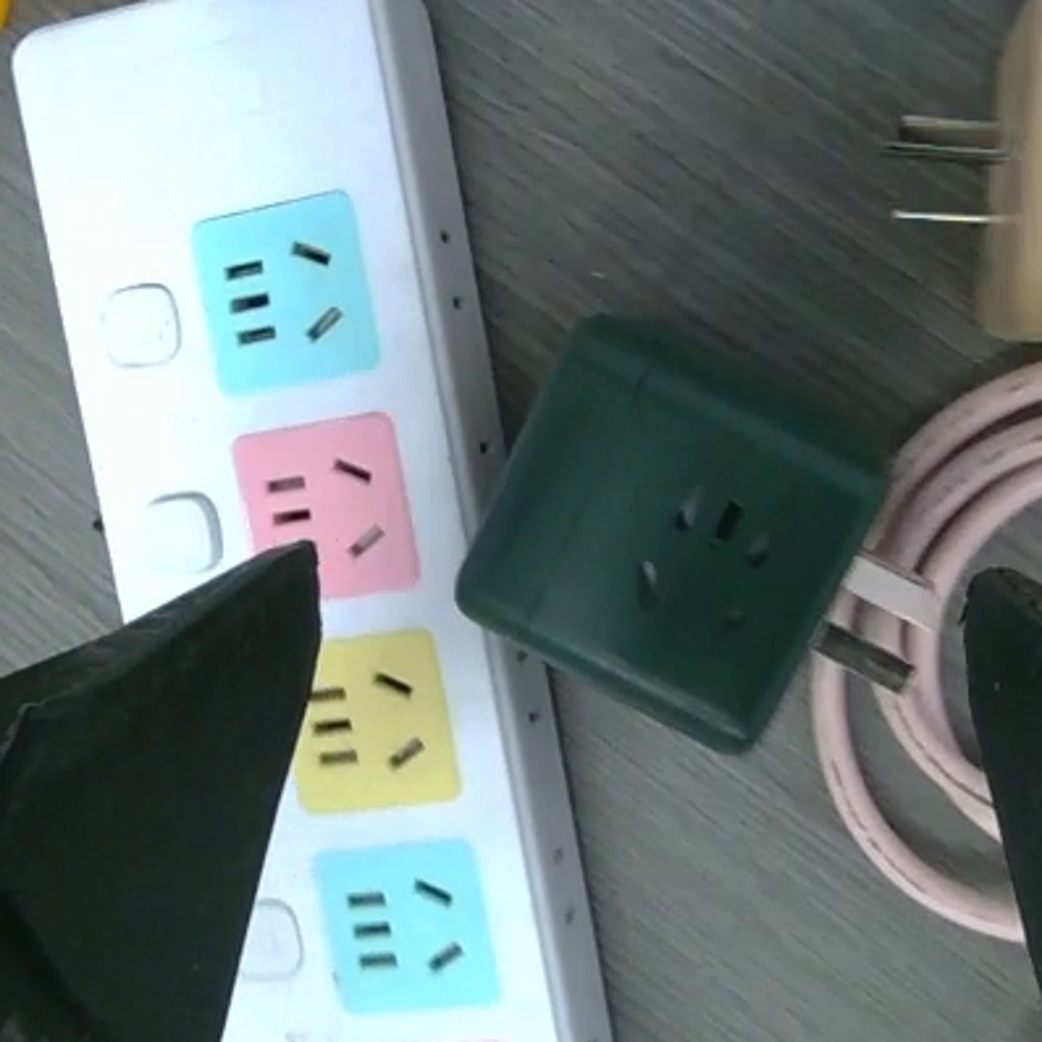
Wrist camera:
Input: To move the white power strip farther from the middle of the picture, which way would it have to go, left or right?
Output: left
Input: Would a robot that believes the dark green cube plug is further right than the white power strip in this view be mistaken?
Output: no
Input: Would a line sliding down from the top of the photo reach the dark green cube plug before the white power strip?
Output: no
